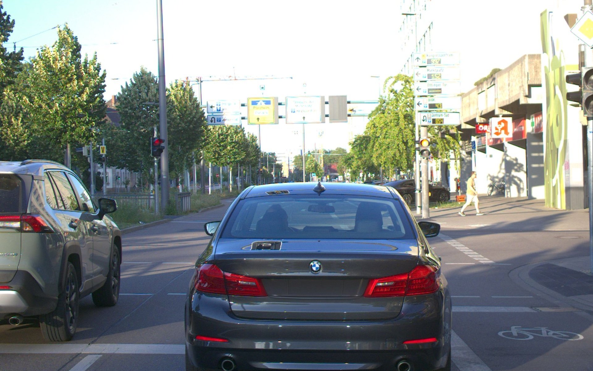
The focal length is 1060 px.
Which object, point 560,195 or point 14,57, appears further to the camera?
point 560,195

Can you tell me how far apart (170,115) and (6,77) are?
19170 mm

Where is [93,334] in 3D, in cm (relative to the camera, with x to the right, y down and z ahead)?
(-192, 146, 1013)

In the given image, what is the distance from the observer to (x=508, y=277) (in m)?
16.1

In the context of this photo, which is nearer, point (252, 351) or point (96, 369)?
point (252, 351)

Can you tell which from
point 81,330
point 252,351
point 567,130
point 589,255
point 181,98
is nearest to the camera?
point 252,351

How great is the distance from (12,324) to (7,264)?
56 centimetres

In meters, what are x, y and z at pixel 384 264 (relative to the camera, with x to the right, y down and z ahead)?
(0.55, 0.51, 6.55)

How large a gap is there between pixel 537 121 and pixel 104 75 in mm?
27831

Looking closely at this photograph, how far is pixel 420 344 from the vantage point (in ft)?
21.1

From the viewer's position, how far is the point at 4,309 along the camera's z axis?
861cm

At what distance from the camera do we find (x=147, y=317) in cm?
1130

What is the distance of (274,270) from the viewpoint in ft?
21.4

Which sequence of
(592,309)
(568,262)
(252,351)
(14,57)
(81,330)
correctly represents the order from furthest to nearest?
(14,57)
(568,262)
(592,309)
(81,330)
(252,351)

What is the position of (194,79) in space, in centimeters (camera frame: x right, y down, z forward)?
(-589, -597, 6242)

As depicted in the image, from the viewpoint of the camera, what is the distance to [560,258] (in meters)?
19.7

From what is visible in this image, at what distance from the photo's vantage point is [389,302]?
649cm

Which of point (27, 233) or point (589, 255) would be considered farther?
point (589, 255)

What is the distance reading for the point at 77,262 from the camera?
9.80 metres

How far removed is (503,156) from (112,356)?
204ft

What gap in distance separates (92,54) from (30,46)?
8.76 m

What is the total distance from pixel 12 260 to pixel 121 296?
12.2 feet

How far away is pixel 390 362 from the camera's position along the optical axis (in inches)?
252
